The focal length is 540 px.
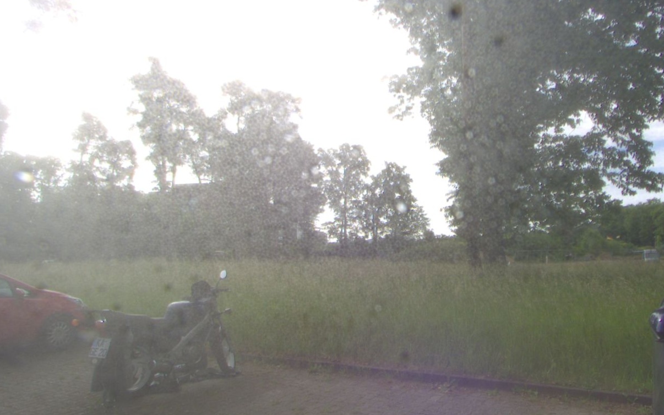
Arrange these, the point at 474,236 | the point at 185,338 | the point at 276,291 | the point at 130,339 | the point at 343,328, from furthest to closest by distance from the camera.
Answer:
the point at 474,236, the point at 276,291, the point at 343,328, the point at 185,338, the point at 130,339

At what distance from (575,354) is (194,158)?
57.6m

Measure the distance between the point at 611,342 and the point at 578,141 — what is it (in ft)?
73.8

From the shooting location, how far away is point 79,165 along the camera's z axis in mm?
81218

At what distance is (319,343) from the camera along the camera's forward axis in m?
7.45

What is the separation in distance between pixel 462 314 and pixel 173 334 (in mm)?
4043

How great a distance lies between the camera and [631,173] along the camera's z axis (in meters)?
25.6

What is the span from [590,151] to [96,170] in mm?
69479

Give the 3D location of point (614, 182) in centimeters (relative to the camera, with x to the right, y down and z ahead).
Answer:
(1424, -121, 2667)

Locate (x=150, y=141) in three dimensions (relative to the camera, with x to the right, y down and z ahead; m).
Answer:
(-18.13, -6.26, 55.84)

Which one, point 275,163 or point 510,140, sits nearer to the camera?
point 510,140

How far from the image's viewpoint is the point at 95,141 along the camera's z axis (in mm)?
78670

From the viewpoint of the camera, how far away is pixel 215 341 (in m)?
6.63

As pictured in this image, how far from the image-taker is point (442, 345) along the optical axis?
22.2 feet

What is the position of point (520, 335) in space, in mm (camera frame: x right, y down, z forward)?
(2380, 1554, 6622)

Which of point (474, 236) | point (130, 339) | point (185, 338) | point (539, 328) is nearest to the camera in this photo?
point (130, 339)

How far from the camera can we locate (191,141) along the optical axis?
6733cm

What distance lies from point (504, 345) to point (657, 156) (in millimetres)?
22981

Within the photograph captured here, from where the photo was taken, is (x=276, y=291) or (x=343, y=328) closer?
(x=343, y=328)

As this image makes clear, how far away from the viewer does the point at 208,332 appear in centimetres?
654

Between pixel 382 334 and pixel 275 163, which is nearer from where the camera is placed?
pixel 382 334

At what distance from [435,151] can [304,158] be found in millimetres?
24693

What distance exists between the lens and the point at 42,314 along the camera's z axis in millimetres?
8729
